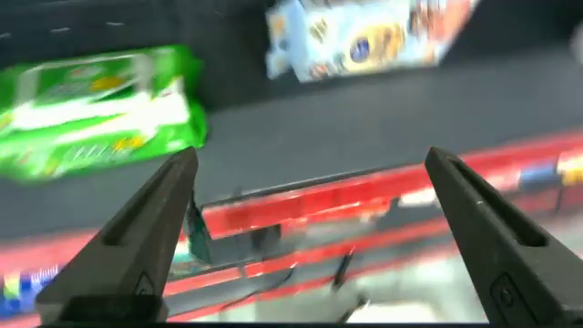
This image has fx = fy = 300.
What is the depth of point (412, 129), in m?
0.369
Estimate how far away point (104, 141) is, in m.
0.304
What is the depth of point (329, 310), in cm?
107.8
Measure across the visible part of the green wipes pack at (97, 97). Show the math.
Actual span ≈ 11.9 cm
Endpoints: (92, 56), (106, 166)
Span in the image = sqrt((106 - 92)^2 + (166 - 56)^2) = 111 px
